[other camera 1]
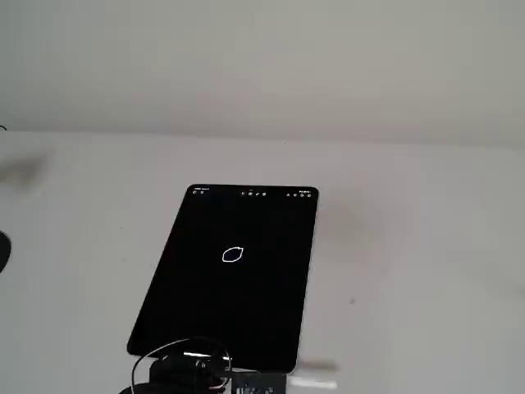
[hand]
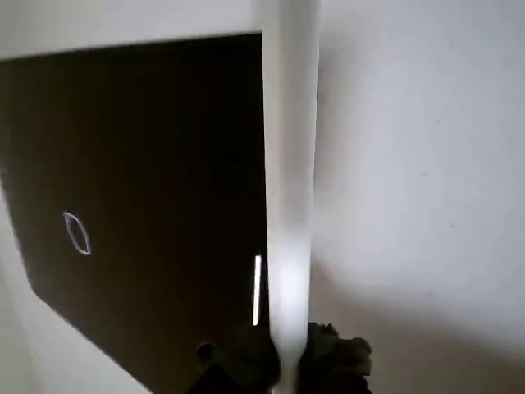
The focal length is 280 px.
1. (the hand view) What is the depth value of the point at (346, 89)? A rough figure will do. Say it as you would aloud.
Ten centimetres.
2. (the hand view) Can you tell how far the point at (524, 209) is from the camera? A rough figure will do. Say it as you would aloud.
Eight centimetres.
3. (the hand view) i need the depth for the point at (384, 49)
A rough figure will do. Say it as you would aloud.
Nine centimetres.
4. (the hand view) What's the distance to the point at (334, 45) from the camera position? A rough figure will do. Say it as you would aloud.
Ten centimetres.
